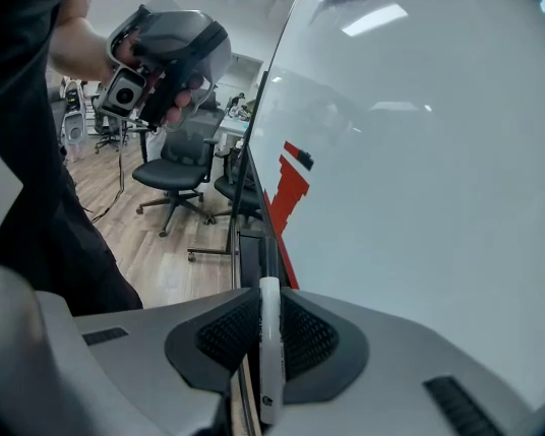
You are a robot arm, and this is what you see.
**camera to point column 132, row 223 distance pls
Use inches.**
About 43.5in.

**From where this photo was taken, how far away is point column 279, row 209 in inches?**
8.0in or so.

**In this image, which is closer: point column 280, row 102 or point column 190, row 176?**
Looks like point column 280, row 102.

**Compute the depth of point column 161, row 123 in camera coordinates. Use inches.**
The depth is 4.6in.

